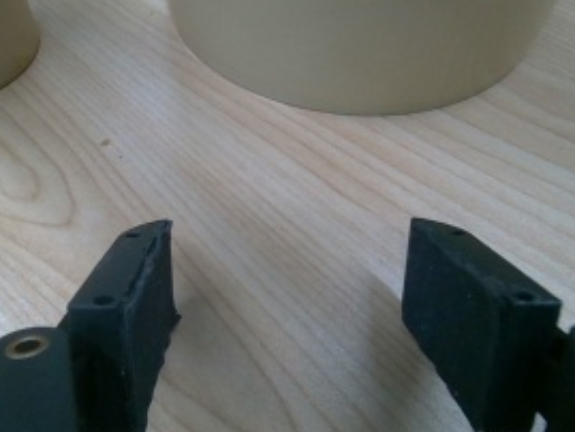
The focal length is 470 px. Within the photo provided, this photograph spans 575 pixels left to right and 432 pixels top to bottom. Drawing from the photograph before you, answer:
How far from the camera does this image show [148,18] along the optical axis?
0.530 ft

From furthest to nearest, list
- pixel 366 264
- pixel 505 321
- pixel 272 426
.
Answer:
pixel 366 264 → pixel 272 426 → pixel 505 321

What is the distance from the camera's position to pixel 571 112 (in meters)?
0.148

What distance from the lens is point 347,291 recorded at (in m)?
0.112

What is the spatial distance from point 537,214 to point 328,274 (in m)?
0.059

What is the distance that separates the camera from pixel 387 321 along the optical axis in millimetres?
109

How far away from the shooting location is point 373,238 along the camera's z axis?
12.0 centimetres

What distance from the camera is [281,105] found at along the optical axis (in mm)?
142

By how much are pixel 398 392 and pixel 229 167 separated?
0.070 metres

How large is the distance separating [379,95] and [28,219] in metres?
0.102

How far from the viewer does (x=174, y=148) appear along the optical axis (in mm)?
131

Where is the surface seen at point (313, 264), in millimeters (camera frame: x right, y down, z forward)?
(6, 12, 115)

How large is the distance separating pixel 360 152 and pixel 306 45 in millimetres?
33

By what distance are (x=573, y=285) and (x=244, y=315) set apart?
79mm

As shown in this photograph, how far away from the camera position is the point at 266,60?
0.437ft

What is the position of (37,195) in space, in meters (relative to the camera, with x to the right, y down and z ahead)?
(-0.067, -0.005, 0.120)

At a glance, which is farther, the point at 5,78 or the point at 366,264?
the point at 5,78

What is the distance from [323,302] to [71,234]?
0.216ft

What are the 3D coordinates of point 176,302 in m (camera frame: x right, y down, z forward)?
(-0.026, 0.020, 0.108)

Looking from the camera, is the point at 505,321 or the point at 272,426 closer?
the point at 505,321

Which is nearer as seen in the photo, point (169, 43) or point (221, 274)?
point (221, 274)

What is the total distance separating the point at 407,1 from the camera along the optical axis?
112mm

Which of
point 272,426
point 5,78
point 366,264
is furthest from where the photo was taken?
point 5,78
